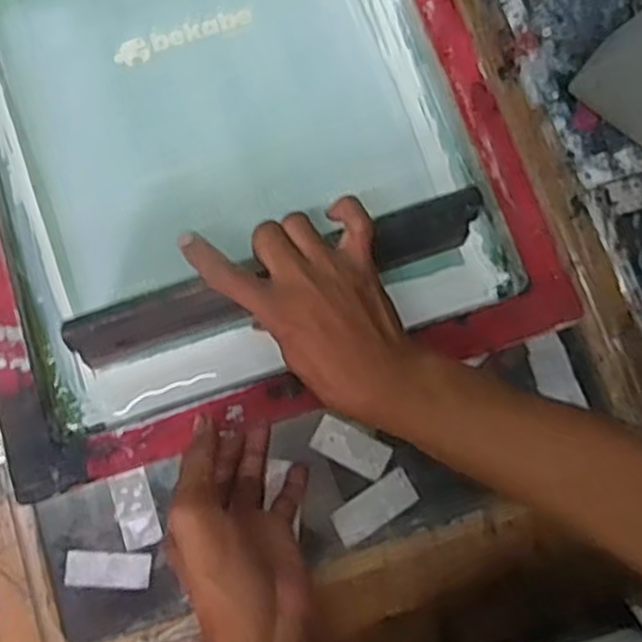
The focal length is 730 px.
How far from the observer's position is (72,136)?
0.534 metres

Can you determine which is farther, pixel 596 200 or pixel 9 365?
pixel 596 200

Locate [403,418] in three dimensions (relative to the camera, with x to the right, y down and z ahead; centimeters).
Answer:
(4.6, 5.3, 45.0)

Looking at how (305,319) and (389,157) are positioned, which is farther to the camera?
(389,157)

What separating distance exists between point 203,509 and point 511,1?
0.453m

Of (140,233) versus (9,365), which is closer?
(9,365)

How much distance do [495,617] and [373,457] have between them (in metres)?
0.128

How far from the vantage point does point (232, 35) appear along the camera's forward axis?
546 mm

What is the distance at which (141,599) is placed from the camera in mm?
540

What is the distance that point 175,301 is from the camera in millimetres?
456

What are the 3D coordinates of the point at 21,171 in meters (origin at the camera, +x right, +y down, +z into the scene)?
(-0.231, -0.114, 0.527)

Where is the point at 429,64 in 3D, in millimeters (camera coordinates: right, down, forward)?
(86, -203, 559)

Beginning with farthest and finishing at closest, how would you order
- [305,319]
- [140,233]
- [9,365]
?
[140,233], [9,365], [305,319]

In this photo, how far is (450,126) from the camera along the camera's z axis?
1.840 ft

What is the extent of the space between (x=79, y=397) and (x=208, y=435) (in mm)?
129

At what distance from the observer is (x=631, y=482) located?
414mm

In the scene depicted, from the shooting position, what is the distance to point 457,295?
1.864 feet

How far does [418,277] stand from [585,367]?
138mm

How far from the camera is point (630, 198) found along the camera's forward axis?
0.587 m

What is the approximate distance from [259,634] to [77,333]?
19.3 cm

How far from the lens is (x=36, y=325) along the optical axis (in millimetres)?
528

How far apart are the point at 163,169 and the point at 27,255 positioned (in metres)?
0.121

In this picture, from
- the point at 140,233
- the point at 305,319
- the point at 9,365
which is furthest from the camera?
the point at 140,233
